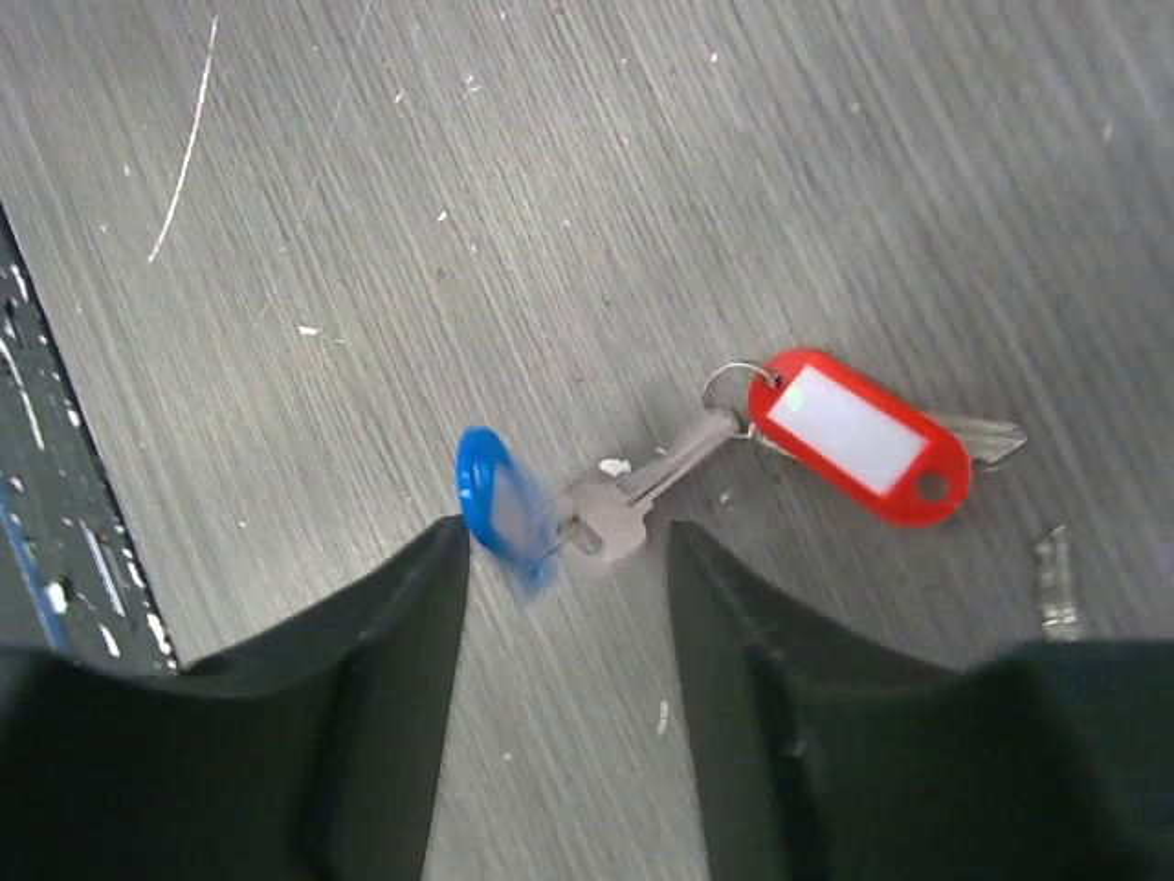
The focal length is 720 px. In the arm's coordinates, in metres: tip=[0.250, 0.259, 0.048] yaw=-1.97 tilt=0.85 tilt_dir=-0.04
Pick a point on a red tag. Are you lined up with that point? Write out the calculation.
Red tag: pixel (853, 439)
Where the gripper would land if lowered straight down: (607, 514)
Gap right in the picture ≈ 0.055 m
Gap up in the picture ≈ 0.019 m
Picture right, in the arm's axes = (cos(yaw), sin(yaw)) = (cos(-1.97), sin(-1.97)) = (-0.389, -0.921)
Picture up, in the arm's axes = (-sin(yaw), cos(yaw)) = (0.921, -0.389)
Move = gap right × picture right + gap up × picture up = 0.055 × (-0.389, -0.921) + 0.019 × (0.921, -0.389) = (-0.004, -0.058) m
Target = tip + move = (0.250, 0.259) + (-0.004, -0.058) = (0.246, 0.201) m
Length of the move = √((-0.004)² + (-0.058)²) = 0.058 m
Lined up (within 0.02 m)? 0.058 ≥ 0.02, so no
